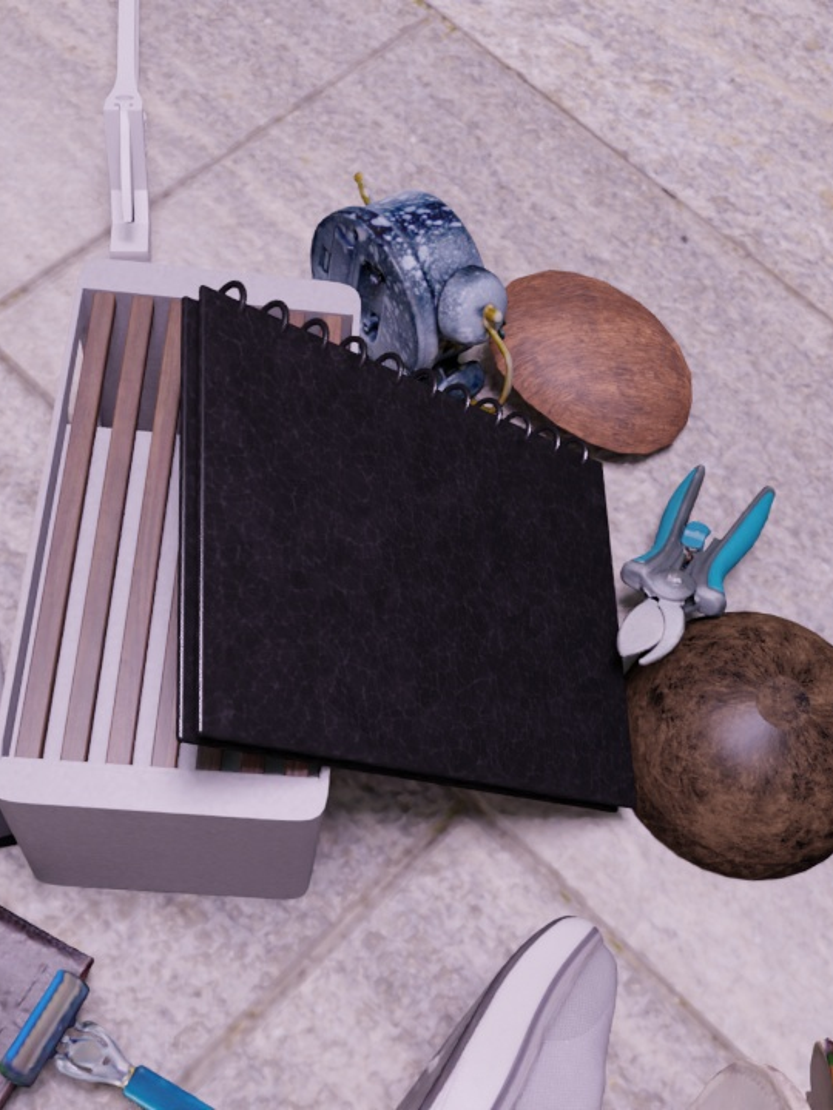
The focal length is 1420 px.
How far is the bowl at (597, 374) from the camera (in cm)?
69.5
